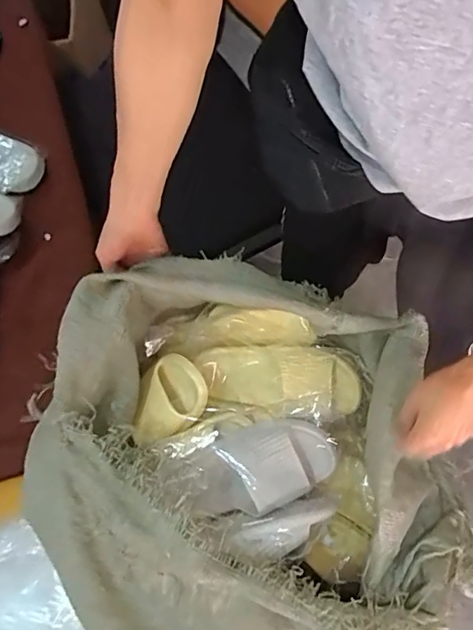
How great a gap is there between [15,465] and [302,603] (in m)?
0.506

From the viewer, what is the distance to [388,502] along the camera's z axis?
0.509m

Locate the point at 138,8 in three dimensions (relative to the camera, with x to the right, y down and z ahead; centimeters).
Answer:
(-7.2, -22.9, 40.0)

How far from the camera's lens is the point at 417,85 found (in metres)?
0.276

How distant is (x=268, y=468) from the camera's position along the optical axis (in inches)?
22.76

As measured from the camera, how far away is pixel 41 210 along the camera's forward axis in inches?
34.31

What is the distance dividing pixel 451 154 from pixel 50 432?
1.743 ft

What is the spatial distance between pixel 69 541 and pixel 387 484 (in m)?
0.396

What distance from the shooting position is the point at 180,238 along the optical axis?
2.196ft

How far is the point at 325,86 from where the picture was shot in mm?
409

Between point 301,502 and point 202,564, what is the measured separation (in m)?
0.159

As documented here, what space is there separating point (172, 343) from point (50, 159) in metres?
0.454

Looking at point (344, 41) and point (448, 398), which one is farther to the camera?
point (448, 398)

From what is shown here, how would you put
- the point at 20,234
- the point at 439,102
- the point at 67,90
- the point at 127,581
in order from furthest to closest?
the point at 67,90 → the point at 20,234 → the point at 127,581 → the point at 439,102

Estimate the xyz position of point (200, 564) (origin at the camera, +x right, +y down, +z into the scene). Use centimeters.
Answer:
(-3.9, 27.7, 49.0)

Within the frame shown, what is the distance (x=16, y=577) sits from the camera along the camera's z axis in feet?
2.096

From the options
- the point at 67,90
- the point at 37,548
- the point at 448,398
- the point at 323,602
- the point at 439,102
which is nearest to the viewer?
the point at 439,102

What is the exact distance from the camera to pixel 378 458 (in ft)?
1.741

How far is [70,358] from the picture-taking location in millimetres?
595

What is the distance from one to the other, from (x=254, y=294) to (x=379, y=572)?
374mm

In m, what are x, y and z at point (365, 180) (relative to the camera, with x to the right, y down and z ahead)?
(0.119, -0.120, 0.437)

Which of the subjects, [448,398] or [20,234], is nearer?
[448,398]
